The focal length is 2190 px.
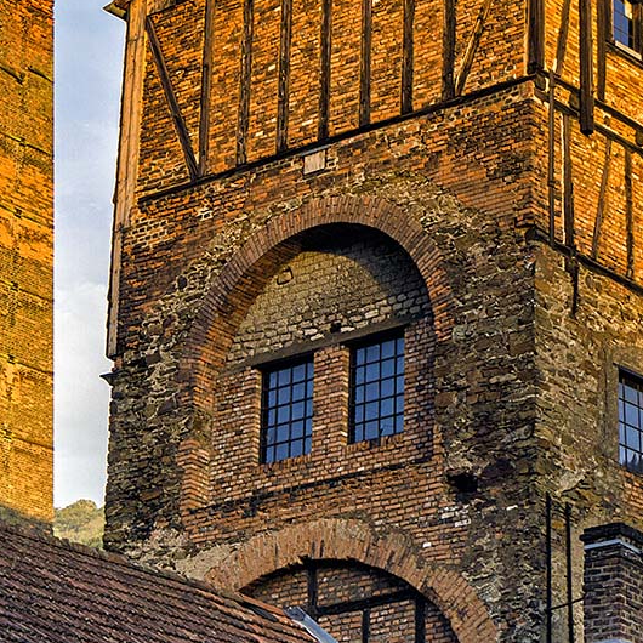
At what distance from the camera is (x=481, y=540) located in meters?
20.5

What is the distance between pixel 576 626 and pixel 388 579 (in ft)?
6.58

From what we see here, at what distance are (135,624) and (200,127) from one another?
754 cm

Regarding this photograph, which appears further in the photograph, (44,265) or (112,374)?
(44,265)

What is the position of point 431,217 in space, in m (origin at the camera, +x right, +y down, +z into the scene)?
(1.10, -1.04, 21.99)

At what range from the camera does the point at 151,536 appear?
2313 centimetres

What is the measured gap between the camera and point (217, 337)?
23.5m

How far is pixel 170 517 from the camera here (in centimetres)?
2306

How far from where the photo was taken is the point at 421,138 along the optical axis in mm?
22357

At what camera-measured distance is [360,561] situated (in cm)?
2133

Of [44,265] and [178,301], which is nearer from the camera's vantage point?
[178,301]

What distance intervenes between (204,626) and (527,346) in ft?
13.4

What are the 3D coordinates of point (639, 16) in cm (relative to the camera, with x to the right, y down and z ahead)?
(340, -326, 2344)

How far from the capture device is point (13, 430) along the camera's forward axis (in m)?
41.7

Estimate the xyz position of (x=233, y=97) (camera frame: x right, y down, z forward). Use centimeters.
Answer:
(-98, -249, 2424)

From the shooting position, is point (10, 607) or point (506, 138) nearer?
point (10, 607)

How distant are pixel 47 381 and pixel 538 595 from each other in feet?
78.9

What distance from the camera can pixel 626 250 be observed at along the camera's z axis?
73.2ft

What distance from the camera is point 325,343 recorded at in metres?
22.8

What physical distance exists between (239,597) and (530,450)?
10.2 feet

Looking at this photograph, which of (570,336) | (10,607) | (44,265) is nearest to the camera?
(10,607)

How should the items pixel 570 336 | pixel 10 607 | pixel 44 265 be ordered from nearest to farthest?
pixel 10 607 < pixel 570 336 < pixel 44 265

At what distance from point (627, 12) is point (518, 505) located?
600 cm
